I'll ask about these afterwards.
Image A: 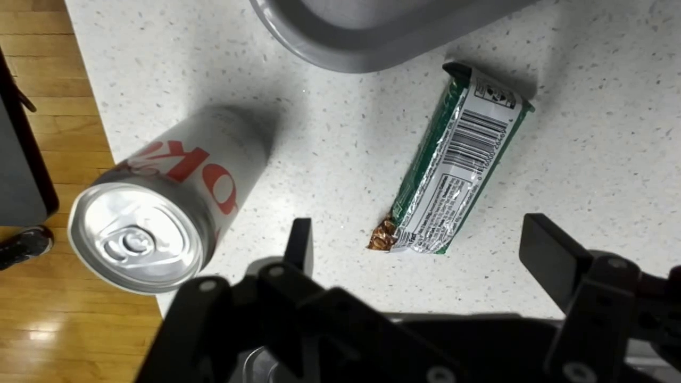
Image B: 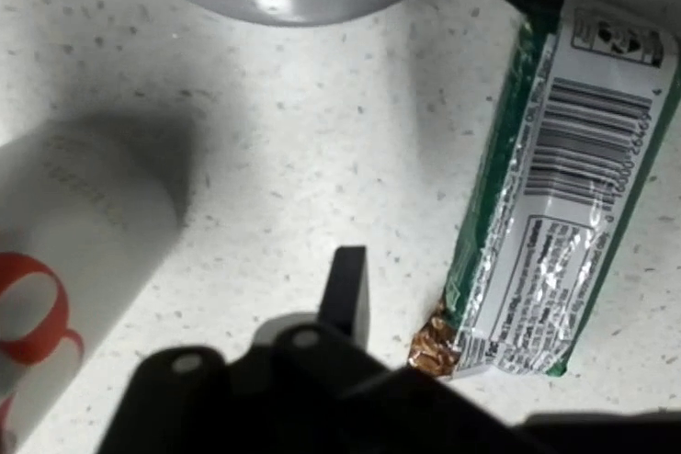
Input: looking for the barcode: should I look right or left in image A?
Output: right
